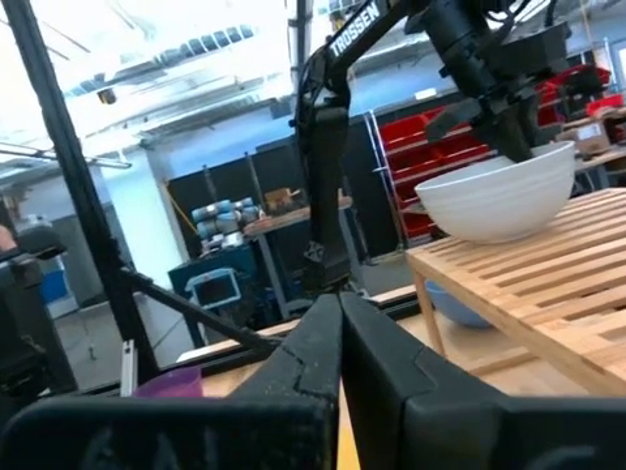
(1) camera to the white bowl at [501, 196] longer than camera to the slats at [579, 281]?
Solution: yes
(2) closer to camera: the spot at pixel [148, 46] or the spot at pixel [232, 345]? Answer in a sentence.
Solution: Of the spot at pixel [232, 345] and the spot at pixel [148, 46], the one nearer the lens is the spot at pixel [232, 345].
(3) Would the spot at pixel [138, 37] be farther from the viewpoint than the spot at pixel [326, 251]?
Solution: yes
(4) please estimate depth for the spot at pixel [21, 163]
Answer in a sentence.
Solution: Looking through the camera, the spot at pixel [21, 163] is about 4.29 m away.
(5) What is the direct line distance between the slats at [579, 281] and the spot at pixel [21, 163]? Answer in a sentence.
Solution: The spot at pixel [21, 163] lies at a distance from the slats at [579, 281] of about 5.22 m.
